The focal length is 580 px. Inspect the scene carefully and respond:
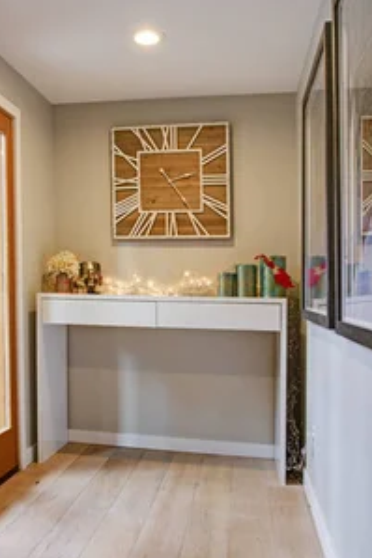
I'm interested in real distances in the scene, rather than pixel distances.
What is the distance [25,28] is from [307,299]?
6.38ft

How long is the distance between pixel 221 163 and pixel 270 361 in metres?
1.33

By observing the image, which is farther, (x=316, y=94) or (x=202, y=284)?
(x=202, y=284)

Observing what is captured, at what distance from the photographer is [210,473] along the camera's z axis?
3.46m

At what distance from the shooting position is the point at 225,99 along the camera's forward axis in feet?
13.0

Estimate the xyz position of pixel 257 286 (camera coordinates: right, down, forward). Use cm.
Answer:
(42, 5, 362)

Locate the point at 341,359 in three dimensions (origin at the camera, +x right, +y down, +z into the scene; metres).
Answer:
(0.56, 0.30, 2.21)

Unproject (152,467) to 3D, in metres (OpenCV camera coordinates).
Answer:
(-0.21, 1.15, 3.52)

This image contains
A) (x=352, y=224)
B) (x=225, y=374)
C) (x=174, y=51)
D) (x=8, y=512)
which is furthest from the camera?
(x=225, y=374)

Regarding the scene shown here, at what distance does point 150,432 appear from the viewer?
3.93 metres

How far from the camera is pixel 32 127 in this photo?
3689 mm

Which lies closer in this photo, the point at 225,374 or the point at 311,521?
the point at 311,521

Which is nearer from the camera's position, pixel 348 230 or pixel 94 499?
pixel 348 230

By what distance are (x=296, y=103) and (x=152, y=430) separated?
234cm

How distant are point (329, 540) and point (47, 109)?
3.14m

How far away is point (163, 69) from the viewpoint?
11.4 feet

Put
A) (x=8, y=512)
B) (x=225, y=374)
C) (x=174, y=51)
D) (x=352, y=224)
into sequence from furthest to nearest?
(x=225, y=374) → (x=174, y=51) → (x=8, y=512) → (x=352, y=224)

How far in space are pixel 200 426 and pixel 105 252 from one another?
134 cm

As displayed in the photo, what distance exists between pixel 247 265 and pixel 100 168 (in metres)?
1.25

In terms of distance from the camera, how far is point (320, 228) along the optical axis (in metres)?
2.61

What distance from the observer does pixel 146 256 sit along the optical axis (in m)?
4.00

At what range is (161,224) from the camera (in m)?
3.96

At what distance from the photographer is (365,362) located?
179 cm
